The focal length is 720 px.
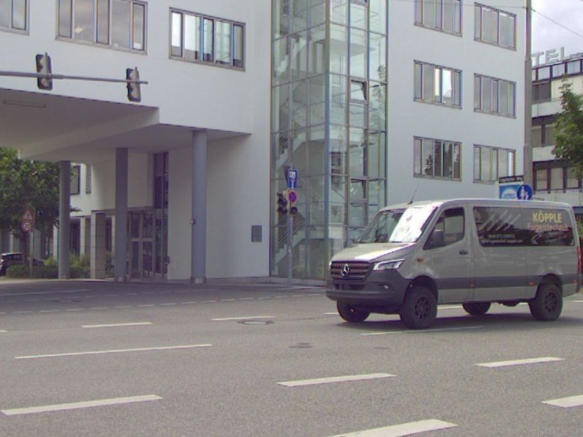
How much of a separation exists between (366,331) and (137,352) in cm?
424

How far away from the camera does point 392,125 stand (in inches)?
1452

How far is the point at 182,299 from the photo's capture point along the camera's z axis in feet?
57.5

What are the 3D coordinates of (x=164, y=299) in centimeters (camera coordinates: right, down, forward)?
(-316, 191, 1772)

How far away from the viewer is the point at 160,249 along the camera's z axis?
36.4 m

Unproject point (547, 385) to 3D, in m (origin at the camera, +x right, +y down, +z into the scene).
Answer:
(2.39, 1.54, 7.44)

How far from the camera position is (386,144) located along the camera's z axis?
3661cm

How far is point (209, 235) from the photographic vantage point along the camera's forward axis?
32786mm

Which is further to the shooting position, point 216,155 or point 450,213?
point 216,155

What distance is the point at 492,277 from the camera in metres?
15.5

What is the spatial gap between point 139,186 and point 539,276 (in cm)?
2476

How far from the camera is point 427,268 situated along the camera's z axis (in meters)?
14.4

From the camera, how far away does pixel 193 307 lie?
15.4 meters

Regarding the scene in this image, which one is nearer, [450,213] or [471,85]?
[450,213]

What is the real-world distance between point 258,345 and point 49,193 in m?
36.3

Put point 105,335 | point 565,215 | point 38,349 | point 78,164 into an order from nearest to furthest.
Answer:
point 38,349, point 105,335, point 565,215, point 78,164

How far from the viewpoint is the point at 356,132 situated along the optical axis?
96.9 ft

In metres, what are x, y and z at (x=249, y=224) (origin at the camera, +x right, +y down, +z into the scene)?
(-1.79, 0.22, 30.41)

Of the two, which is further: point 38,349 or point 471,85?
point 471,85

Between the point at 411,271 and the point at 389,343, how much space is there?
158 inches

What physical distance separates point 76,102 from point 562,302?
63.8 ft

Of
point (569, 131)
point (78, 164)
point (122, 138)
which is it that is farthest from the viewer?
point (78, 164)

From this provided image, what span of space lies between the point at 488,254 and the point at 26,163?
33801 millimetres
